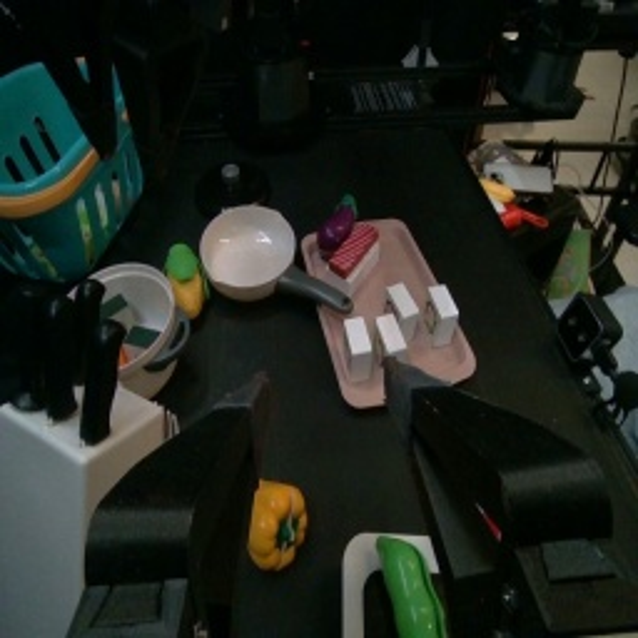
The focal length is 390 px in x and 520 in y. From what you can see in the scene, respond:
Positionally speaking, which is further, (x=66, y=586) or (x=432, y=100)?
(x=432, y=100)

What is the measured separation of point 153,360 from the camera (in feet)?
1.112

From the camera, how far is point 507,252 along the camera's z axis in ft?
1.619

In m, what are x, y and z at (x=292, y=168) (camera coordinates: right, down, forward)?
(-0.040, -0.171, 0.579)

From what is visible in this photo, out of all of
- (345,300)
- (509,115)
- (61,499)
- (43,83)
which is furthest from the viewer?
(509,115)

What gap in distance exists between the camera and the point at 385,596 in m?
0.255

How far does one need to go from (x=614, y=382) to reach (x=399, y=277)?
223 mm

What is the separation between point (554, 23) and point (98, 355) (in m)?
0.773

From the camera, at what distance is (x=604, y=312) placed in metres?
0.379

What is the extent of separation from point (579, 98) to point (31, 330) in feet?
2.726

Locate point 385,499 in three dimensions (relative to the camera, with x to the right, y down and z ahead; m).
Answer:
(0.054, 0.111, 0.324)

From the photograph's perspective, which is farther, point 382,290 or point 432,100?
point 432,100

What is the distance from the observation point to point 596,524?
72mm

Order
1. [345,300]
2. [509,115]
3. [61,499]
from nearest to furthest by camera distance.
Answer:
[61,499]
[345,300]
[509,115]

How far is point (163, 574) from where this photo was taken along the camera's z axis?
0.069 meters

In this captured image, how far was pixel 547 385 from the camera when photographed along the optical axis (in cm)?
38.9

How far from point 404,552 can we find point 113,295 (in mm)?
324

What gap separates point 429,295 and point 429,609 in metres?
0.233

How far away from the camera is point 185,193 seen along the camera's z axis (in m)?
0.545

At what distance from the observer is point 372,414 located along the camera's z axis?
1.202 ft

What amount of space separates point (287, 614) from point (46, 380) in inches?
7.74

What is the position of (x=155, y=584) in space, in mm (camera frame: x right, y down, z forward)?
(-29, 35, 69)

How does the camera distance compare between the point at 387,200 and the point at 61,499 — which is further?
the point at 387,200
